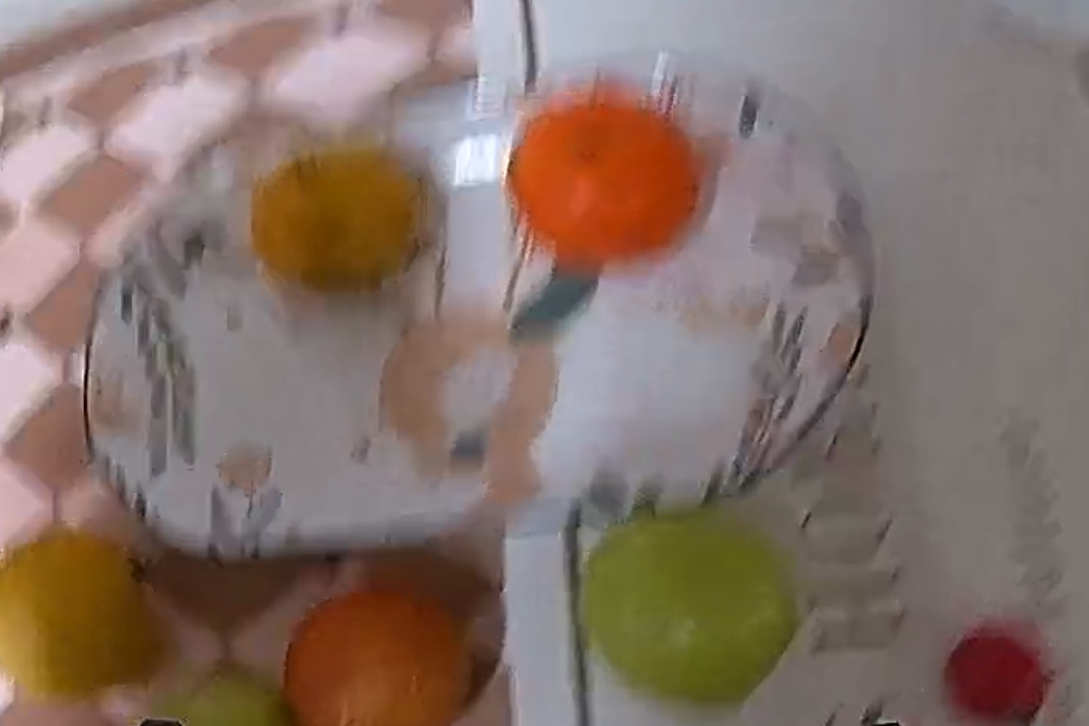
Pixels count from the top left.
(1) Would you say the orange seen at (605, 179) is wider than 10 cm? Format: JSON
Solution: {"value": false}
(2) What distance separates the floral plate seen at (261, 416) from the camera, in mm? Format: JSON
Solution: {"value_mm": 329}
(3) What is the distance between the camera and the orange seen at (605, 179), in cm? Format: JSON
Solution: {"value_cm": 27.3}
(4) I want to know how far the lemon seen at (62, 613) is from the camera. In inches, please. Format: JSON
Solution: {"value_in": 11.0}
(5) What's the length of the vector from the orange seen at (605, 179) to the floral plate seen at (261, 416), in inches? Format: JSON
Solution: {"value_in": 5.7}
